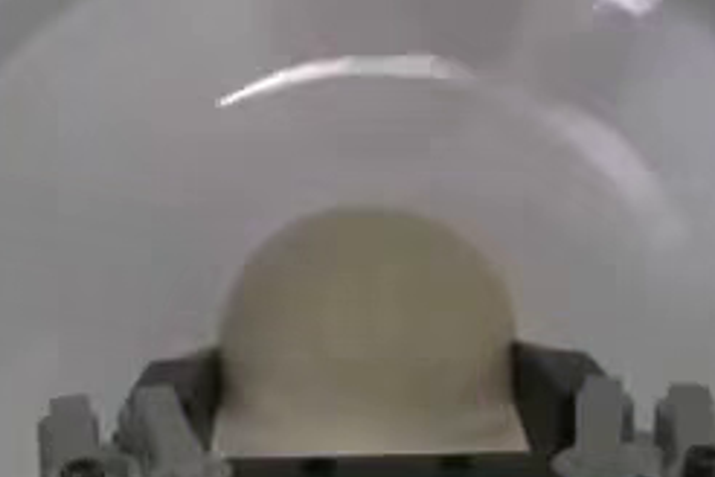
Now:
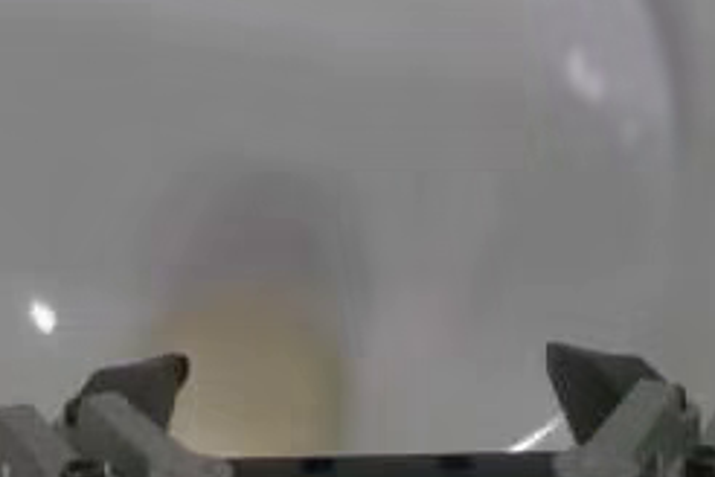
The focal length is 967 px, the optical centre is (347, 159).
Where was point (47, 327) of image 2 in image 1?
out of view
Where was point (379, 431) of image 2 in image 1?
out of view
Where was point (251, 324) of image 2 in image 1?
out of view
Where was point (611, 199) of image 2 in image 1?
out of view
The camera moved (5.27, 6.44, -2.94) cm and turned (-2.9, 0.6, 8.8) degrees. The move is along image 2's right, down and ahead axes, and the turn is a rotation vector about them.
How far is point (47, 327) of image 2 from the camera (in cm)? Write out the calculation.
Same point in image 1: out of view, so can't triangulate
Depth by eye ≈ 34.3 cm
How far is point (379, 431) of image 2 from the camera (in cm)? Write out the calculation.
Same point in image 1: out of view, so can't triangulate
Depth by eye ≈ 35.8 cm
